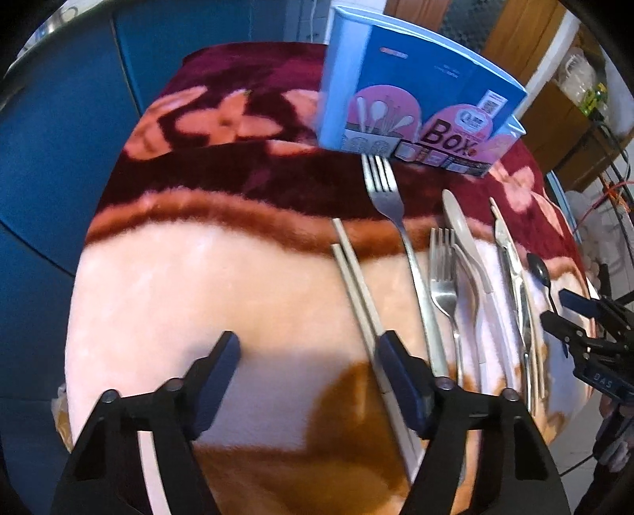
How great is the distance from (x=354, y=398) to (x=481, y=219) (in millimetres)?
175

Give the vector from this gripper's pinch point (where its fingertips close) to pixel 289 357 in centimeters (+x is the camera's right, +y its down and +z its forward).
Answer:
(-1.1, 0.9, -1.2)

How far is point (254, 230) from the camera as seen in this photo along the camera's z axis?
0.456ft

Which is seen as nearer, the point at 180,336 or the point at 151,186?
the point at 180,336

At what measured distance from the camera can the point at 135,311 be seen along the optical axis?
0.377 ft

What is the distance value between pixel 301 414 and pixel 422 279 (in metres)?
0.105

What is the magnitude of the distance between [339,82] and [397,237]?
0.110 metres

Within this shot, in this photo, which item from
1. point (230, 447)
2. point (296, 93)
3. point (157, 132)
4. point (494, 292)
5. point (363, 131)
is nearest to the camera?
point (230, 447)

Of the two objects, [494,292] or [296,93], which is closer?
[494,292]

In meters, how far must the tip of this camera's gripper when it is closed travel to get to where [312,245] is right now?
0.051

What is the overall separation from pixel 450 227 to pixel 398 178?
5.6 cm

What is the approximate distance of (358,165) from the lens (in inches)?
6.70

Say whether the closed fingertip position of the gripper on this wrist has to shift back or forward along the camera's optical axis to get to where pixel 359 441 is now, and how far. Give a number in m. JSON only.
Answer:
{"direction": "back", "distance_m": 0.025}

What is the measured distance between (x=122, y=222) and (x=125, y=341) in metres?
0.084

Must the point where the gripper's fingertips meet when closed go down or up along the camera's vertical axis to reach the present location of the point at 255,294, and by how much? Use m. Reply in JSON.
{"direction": "up", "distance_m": 0.023}

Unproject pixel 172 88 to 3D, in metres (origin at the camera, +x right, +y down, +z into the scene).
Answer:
(-0.169, -0.221, 0.198)

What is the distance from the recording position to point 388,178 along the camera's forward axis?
0.167 metres

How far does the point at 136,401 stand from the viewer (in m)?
0.059

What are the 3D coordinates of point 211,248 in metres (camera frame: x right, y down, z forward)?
(-0.058, -0.013, 0.133)

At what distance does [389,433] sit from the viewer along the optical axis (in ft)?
0.354

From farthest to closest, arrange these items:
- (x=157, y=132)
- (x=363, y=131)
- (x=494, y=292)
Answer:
1. (x=157, y=132)
2. (x=363, y=131)
3. (x=494, y=292)

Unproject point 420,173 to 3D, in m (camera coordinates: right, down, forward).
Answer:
(0.091, -0.082, 0.179)

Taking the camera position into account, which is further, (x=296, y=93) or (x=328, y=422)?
(x=296, y=93)

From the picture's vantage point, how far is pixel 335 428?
4.23 inches

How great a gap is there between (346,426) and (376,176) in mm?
164

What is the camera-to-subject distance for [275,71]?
0.224 metres

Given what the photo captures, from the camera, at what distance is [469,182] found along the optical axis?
0.186 meters
